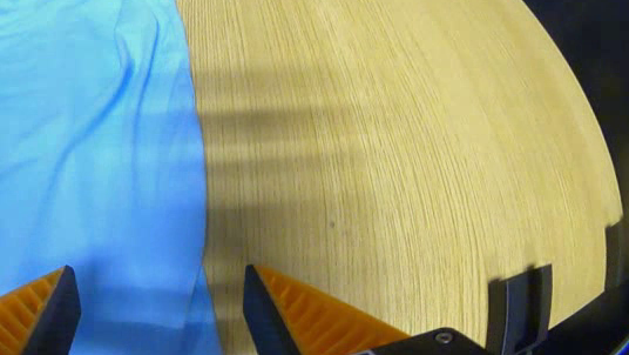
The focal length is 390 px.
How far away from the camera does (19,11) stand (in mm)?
231

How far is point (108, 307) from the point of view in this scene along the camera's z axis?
176mm

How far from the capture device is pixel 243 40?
0.893 ft

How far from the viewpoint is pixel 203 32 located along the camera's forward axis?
267mm

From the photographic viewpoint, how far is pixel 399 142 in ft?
0.876

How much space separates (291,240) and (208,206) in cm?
5.5

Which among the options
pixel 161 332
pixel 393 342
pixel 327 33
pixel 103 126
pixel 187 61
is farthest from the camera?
pixel 327 33

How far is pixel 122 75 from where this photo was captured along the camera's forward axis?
0.744ft

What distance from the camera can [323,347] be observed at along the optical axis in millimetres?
103

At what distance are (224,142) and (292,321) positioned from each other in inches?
5.98

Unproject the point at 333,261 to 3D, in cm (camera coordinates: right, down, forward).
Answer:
(1.5, 5.6, 22.4)

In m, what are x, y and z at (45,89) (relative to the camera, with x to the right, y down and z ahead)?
(-0.190, -0.069, 0.211)

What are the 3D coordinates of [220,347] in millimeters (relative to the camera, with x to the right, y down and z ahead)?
(-41, 107, 186)

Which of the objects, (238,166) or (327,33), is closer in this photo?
(238,166)

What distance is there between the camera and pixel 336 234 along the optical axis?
230 mm

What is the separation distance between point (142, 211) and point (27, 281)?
0.284 ft

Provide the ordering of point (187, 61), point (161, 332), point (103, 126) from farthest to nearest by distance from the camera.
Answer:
point (187, 61) → point (103, 126) → point (161, 332)

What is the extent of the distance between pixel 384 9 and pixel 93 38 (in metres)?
0.266

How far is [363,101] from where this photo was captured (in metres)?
0.273

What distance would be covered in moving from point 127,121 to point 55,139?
2.01 inches

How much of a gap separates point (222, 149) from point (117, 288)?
0.116m

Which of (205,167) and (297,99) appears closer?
(205,167)

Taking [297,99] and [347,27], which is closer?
[297,99]
